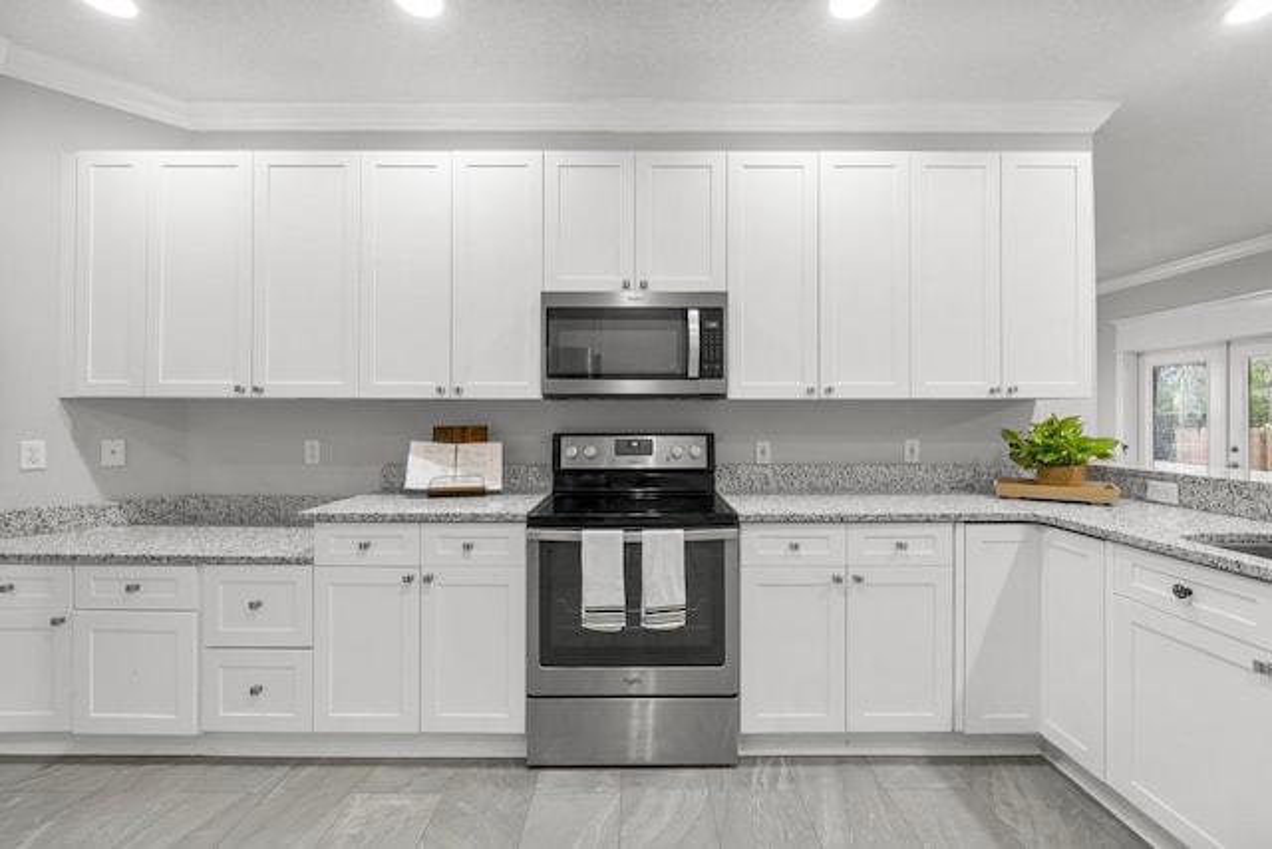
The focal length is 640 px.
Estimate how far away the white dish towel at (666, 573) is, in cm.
230.1
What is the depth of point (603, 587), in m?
2.29
